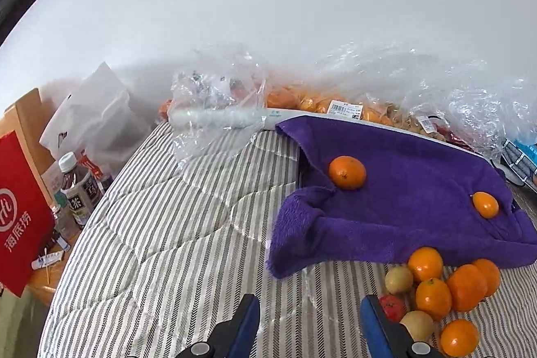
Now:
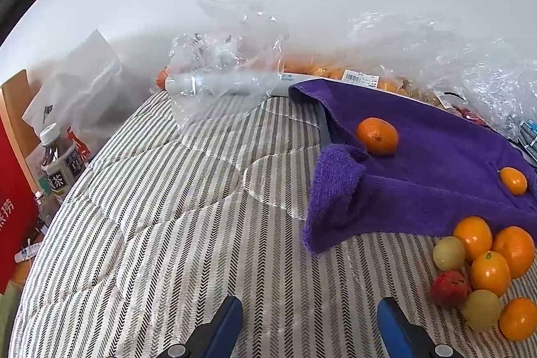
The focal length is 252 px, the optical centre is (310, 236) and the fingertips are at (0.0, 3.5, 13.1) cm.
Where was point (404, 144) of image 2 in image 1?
[375, 176]
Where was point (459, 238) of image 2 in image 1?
[408, 267]
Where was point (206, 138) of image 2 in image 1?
[202, 175]
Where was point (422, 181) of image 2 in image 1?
[383, 214]
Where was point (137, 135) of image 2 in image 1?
[146, 168]
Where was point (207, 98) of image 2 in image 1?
[203, 139]
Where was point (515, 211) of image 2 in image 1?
[481, 236]
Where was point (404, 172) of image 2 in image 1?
[367, 206]
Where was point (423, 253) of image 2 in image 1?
[373, 278]
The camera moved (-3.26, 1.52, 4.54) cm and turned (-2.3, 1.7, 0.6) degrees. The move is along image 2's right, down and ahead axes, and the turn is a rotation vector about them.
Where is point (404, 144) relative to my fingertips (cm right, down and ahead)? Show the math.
Match in image 1: (375, 176)
Lens distortion: too large to triangulate
Estimated depth ≈ 25.7 cm
Right of the camera ≈ 10.7 cm
Down from the camera ≈ -10.4 cm
Offset = (right, down, depth) − fingertips = (10.7, -10.4, 25.7) − (0.0, 3.5, 13.1) = (10.7, -13.9, 12.6) cm
Is that point where the fingertips would close? no
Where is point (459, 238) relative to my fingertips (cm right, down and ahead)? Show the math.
Match in image 1: (408, 267)
Lens distortion: too large to triangulate
Estimated depth ≈ 16.3 cm
Right of the camera ≈ 11.0 cm
Down from the camera ≈ 0.2 cm
Offset = (right, down, depth) − fingertips = (11.0, 0.2, 16.3) − (0.0, 3.5, 13.1) = (11.0, -3.3, 3.2) cm
Is that point where the fingertips would close? no
